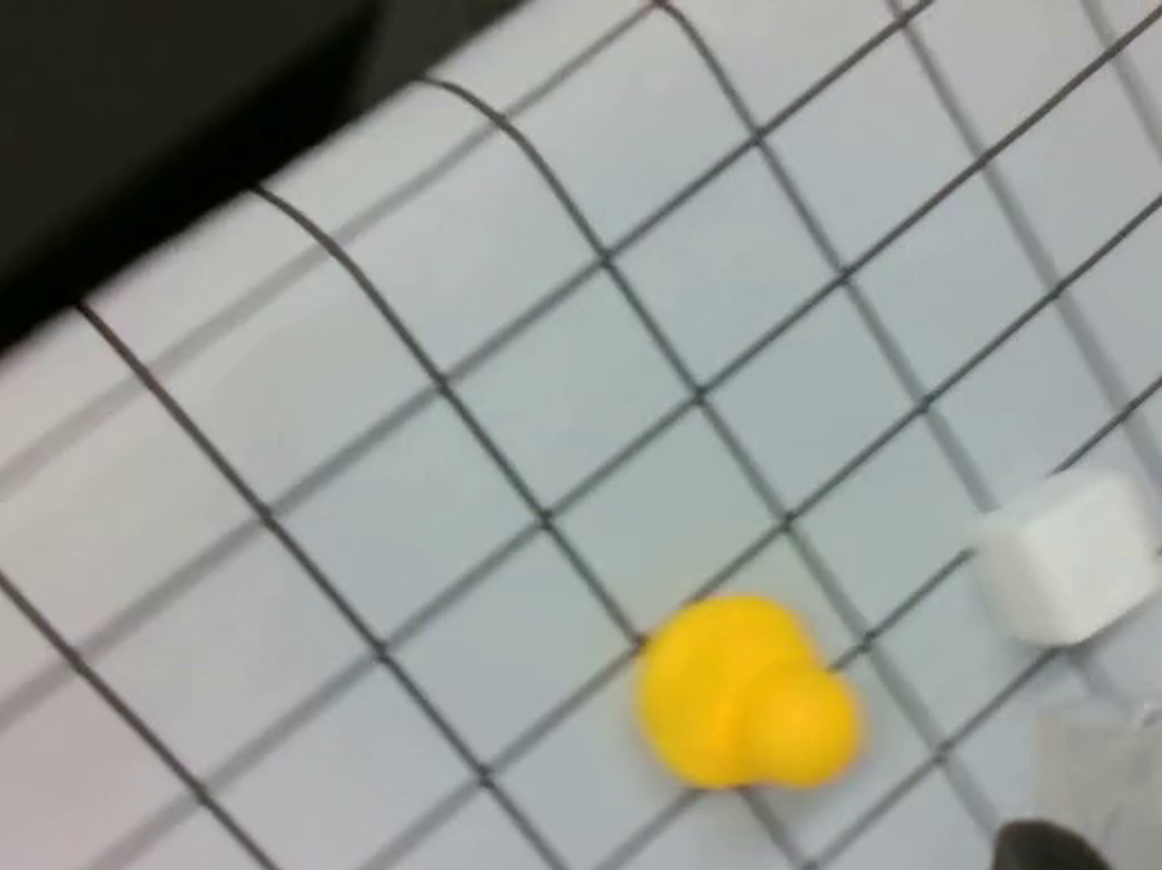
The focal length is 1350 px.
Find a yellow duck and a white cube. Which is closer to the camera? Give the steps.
Yellow duck: pixel (739, 700), depth ~ 38.0 cm
White cube: pixel (1068, 559), depth ~ 42.7 cm
Compare the depths: 38.0 < 42.7
Answer: yellow duck
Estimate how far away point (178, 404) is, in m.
0.348
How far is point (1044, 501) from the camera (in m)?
0.436
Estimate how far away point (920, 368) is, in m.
0.430
